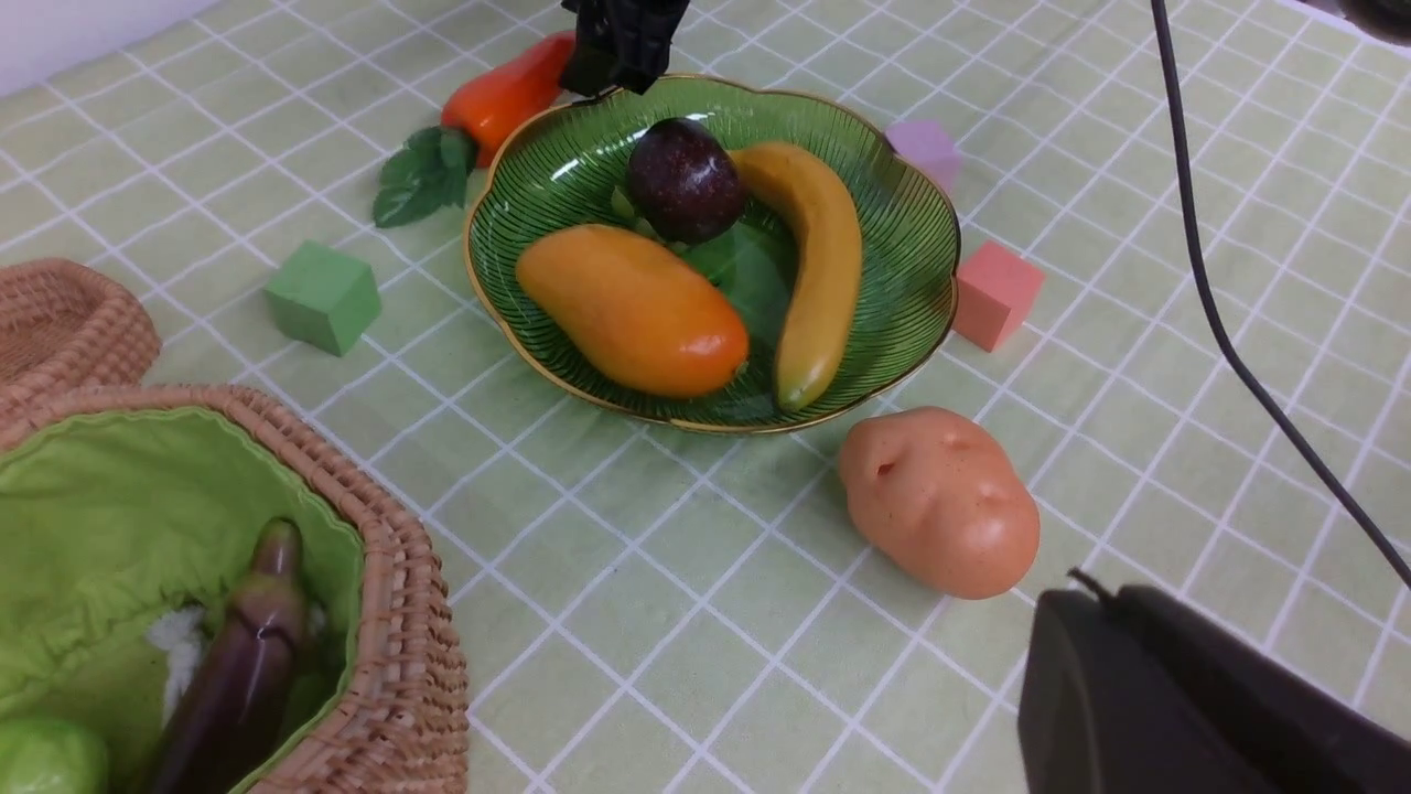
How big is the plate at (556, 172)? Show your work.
Physical span ≈ 24.7 cm
Edge pixels: (469, 211), (956, 300)
Span in pixels = √((956 - 469)² + (300 - 211)²) = 495 px
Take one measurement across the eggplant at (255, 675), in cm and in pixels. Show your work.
Physical span ≈ 2.9 cm
Edge pixels: (207, 652), (289, 692)
Span in pixels = √((289 - 207)² + (692 - 652)²) = 91 px
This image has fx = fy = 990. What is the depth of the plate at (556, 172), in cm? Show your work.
Depth = focal length × physical span / span in pixels = 990 × 24.7 / 495 = 49.4 cm
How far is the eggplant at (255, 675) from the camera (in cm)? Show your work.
Depth = focal length × physical span / span in pixels = 990 × 2.9 / 91 = 31.5 cm
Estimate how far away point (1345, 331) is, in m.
0.554
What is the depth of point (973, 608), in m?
0.432
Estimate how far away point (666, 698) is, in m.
0.395
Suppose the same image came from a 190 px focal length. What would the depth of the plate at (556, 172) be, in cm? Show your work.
Depth = focal length × physical span / span in pixels = 190 × 24.7 / 495 = 9.5 cm
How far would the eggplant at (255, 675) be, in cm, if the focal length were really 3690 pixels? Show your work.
Depth = focal length × physical span / span in pixels = 3690 × 2.9 / 91 = 117.6 cm
